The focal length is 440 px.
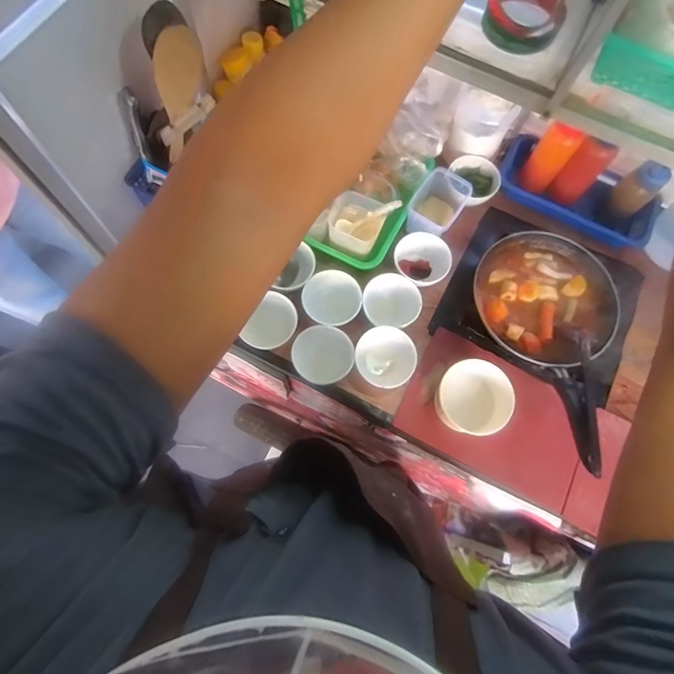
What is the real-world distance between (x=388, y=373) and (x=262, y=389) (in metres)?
0.535

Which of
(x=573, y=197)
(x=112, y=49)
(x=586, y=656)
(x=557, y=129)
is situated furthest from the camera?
(x=573, y=197)

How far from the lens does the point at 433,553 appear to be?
0.322 meters

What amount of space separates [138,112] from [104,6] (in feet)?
0.396

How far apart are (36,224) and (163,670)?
43.47 inches

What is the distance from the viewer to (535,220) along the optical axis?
787 mm

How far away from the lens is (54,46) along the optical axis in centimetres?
44.8

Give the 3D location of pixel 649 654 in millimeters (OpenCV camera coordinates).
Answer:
(147, 149, 205)

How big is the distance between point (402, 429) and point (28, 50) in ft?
2.106

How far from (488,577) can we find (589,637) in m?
0.781

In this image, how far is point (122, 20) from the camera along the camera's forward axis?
0.502 m

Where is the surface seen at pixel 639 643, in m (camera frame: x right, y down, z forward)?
(0.146, 0.147, 0.210)

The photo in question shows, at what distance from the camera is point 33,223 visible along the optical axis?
942 mm

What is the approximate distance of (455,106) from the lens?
2.518 ft

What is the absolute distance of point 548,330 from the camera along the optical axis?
730 millimetres

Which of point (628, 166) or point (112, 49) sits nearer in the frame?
point (112, 49)

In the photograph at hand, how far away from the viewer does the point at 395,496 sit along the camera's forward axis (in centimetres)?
41.6

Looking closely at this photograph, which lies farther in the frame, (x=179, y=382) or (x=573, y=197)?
(x=573, y=197)

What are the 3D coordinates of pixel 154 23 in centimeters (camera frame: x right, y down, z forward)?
(-20.4, -34.9, 48.6)

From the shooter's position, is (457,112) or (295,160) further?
(457,112)

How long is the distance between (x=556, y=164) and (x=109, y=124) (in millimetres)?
711

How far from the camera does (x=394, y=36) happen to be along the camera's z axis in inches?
10.33

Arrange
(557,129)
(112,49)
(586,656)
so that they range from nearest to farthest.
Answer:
(586,656) → (112,49) → (557,129)
